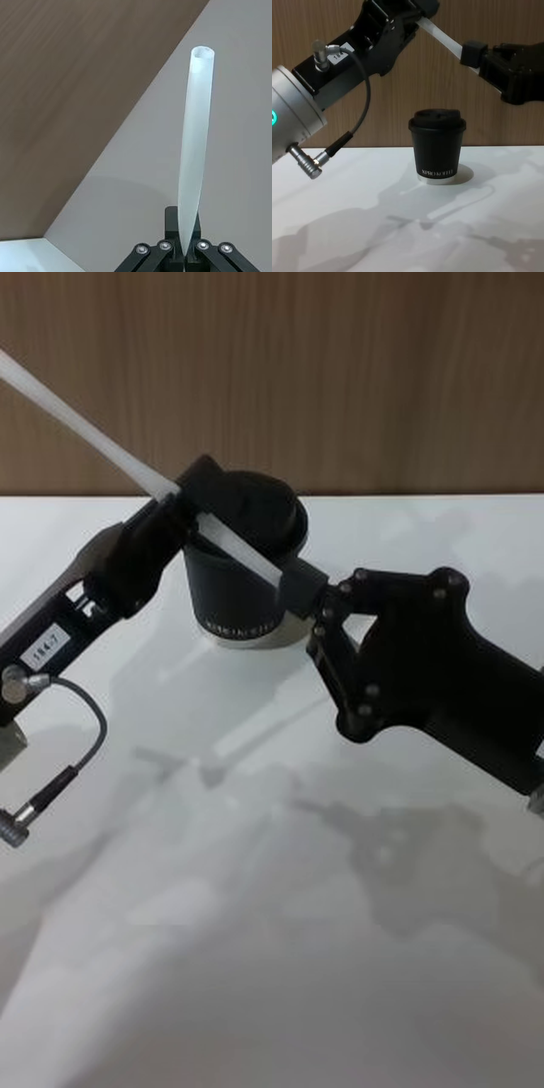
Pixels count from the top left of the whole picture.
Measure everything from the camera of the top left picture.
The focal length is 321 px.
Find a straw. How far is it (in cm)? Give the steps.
Pixel: (194, 153)
Endpoints: (184, 254), (203, 47)
Span in the image = sqrt((203 - 184)**2 + (254 - 47)**2) = 208 px
Real span ~ 10.3 cm
Distance from the camera = focal length * real span / span in the image = 321 * 10.3 / 208 = 15.9 cm
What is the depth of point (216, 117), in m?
0.740
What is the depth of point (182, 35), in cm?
84.9
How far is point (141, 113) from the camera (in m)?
0.812
